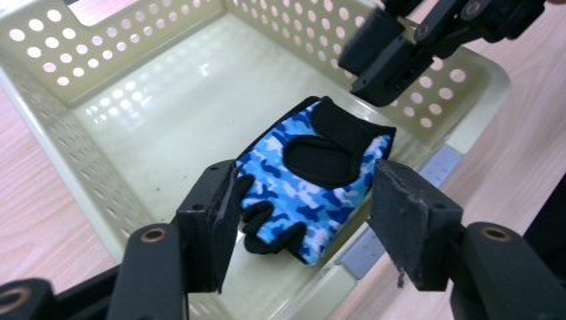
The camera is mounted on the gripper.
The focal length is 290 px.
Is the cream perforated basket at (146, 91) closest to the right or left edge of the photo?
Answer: Left.
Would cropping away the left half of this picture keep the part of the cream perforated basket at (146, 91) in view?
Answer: No.
